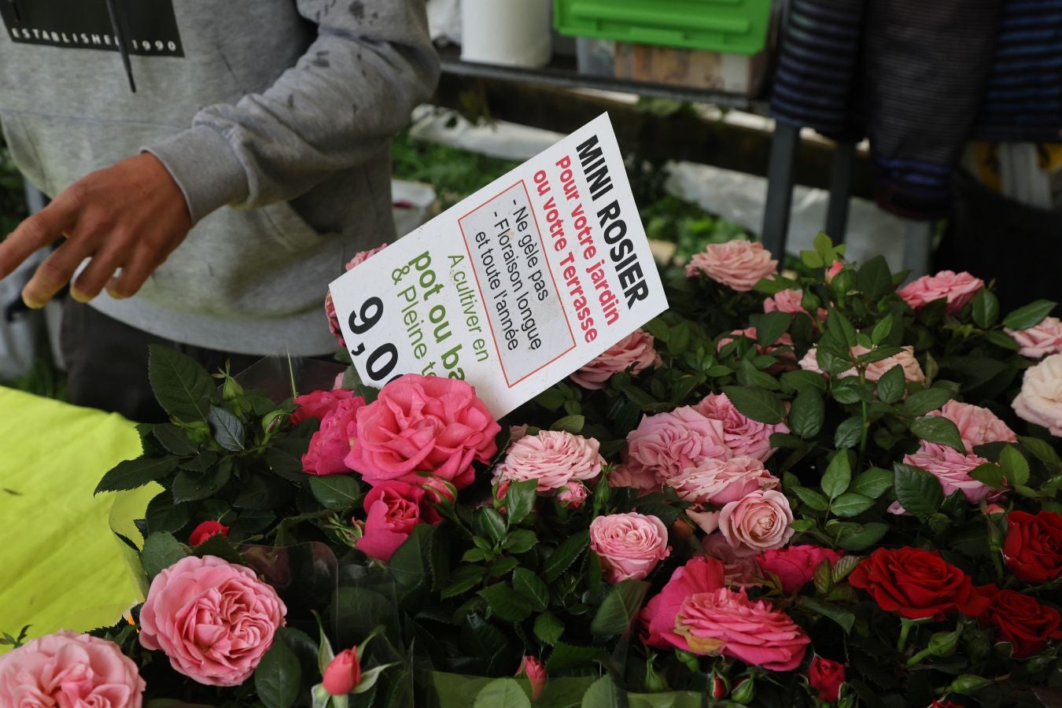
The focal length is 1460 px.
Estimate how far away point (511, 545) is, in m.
0.641
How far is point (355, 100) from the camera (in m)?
1.024
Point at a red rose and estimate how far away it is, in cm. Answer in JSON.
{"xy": [916, 584], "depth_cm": 61.4}
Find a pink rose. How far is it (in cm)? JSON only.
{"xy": [422, 432], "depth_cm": 66.1}
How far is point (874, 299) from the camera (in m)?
0.847
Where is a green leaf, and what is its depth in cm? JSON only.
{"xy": [136, 473], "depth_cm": 69.4}
